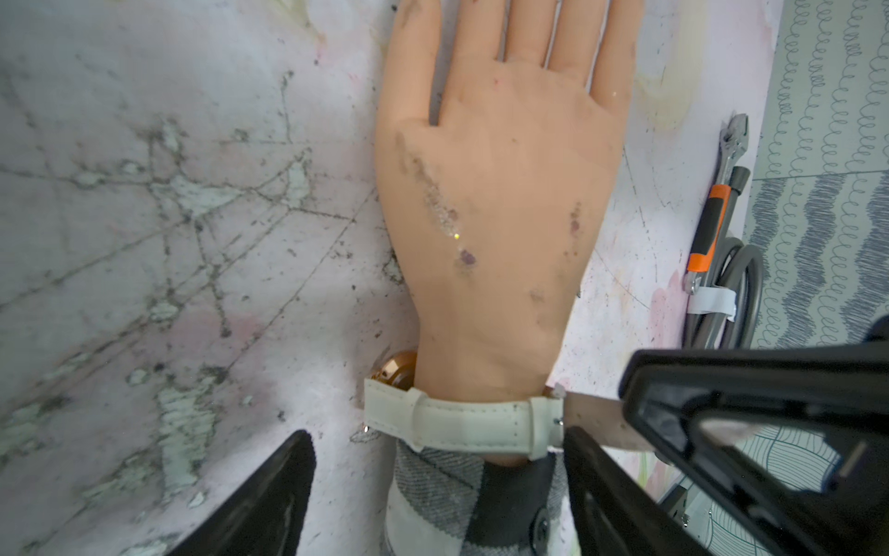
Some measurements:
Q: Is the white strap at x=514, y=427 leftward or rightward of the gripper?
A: Confirmed: right.
